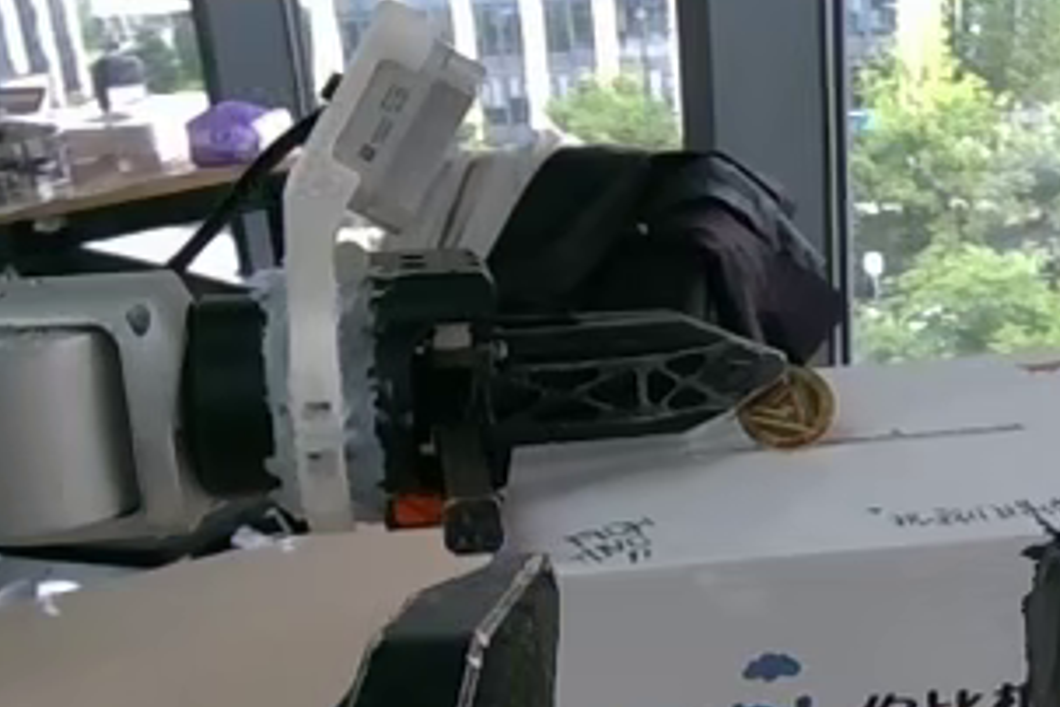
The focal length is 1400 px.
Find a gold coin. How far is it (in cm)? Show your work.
Position in the image: (781, 407)
Edges: (762, 442), (824, 381)
Span in the image = sqrt((824 - 762)**2 + (442 - 381)**2) = 87 px
Physical span ~ 2.2 cm
Distance from the camera = focal length * physical span / span in the image = 1400 * 2.2 / 87 = 35.4 cm
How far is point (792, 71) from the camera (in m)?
1.011
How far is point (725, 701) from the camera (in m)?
0.294
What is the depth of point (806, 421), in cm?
33.3
